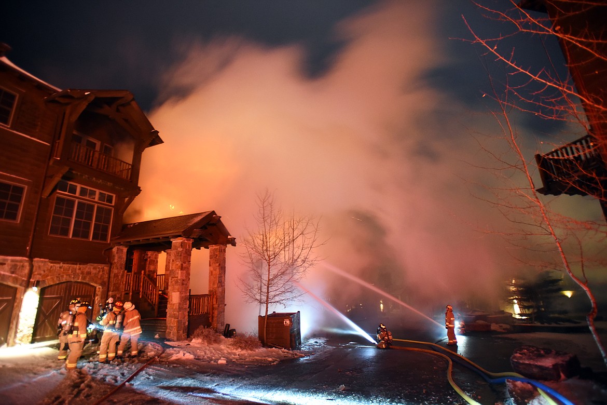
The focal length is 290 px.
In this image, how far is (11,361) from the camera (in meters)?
8.03

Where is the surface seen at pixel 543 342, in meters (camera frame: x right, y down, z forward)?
(10.56, 6.14, 12.90)

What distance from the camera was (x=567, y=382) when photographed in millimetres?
5176

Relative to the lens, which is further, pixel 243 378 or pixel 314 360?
pixel 314 360

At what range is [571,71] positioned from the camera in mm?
9336

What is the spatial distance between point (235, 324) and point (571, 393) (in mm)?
22049

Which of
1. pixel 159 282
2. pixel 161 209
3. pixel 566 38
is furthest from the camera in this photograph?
pixel 161 209

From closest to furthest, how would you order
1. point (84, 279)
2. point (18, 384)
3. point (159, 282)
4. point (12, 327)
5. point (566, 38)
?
point (566, 38) → point (18, 384) → point (12, 327) → point (84, 279) → point (159, 282)

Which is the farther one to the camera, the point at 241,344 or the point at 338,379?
the point at 241,344

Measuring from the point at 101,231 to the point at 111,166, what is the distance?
3.26 meters

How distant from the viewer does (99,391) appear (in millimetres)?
6414

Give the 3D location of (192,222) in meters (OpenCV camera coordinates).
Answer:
(-4.97, 0.90, 13.18)

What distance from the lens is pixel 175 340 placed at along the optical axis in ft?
38.8

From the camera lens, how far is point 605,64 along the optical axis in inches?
331

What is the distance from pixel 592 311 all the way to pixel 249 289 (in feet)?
65.3

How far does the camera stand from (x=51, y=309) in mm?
11891

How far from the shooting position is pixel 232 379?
788 cm

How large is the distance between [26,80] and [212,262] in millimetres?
10768

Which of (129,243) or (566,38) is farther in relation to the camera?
(129,243)

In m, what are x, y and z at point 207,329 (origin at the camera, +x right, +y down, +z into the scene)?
(-4.08, 5.43, 12.52)

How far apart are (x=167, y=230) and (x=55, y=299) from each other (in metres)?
5.09

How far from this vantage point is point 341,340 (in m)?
17.0

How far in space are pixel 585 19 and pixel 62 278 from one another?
20989 millimetres
